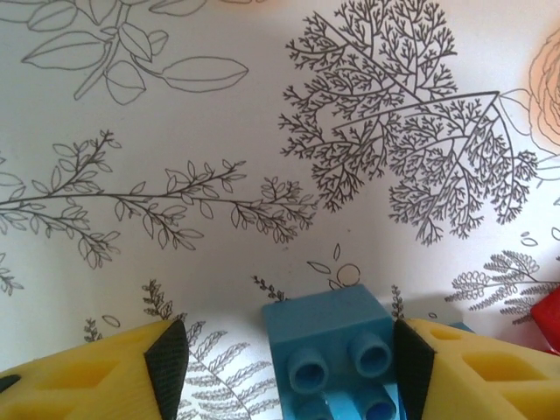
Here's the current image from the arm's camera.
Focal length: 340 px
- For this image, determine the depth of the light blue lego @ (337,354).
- Around 8.4 centimetres.
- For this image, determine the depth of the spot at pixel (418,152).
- Around 9.7 centimetres.
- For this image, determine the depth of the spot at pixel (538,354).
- Around 6.8 centimetres.
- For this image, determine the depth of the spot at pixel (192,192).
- Around 8.9 centimetres.
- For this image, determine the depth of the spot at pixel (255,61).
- Around 8.5 centimetres.
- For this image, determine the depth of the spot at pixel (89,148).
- Around 8.3 centimetres.
